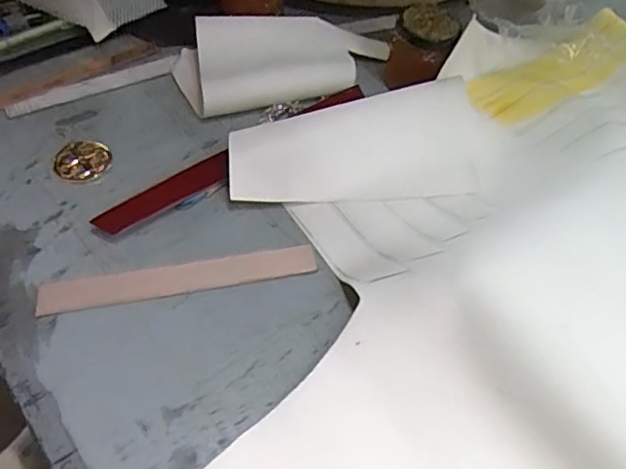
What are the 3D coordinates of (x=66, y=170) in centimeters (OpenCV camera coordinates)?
(-20.2, -5.2, 46.5)

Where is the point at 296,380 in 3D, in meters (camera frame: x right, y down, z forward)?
(-0.010, 0.093, 0.357)

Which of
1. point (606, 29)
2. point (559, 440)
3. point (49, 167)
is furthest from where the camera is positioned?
point (606, 29)

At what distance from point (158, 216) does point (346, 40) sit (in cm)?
27.6

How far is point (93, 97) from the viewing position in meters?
0.52

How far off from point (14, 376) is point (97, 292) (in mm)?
74

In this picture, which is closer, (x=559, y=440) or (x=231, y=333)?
(x=559, y=440)

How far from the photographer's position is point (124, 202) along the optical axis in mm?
433

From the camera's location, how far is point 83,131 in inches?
19.63

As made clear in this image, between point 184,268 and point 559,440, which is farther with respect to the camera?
point 184,268

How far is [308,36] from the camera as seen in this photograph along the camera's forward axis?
1.833ft

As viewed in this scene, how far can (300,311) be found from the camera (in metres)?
0.39

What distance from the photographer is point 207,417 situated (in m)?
0.34

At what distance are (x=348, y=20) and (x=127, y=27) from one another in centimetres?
23.0

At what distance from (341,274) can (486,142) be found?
0.18 m

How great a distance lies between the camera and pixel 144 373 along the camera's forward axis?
361 millimetres

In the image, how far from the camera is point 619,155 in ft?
1.50

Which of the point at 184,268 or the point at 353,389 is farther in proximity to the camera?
the point at 184,268

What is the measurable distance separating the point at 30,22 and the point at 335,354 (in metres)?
0.45

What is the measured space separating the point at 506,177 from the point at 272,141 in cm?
19.1

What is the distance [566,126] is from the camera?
49.1 cm

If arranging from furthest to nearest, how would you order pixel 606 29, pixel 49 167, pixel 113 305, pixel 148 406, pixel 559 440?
pixel 606 29 → pixel 49 167 → pixel 113 305 → pixel 148 406 → pixel 559 440

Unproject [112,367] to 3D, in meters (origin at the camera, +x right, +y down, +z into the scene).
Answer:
(-0.129, 0.086, 0.364)
